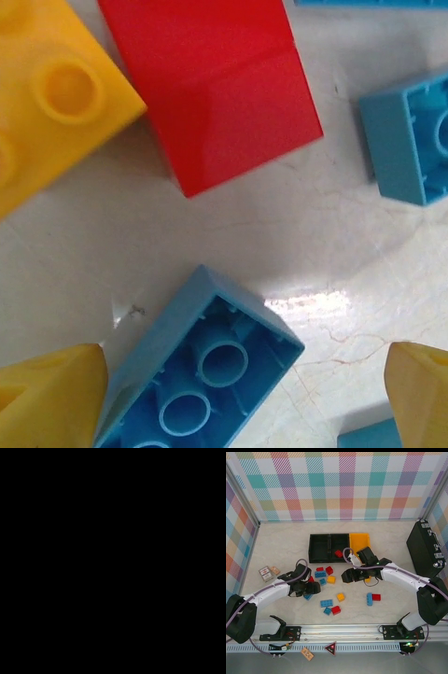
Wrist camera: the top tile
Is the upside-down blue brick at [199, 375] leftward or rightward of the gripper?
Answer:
left
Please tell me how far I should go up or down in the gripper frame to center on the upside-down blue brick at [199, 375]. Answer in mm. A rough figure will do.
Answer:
2 down
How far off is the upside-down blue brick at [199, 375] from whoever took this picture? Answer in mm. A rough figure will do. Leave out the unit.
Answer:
92
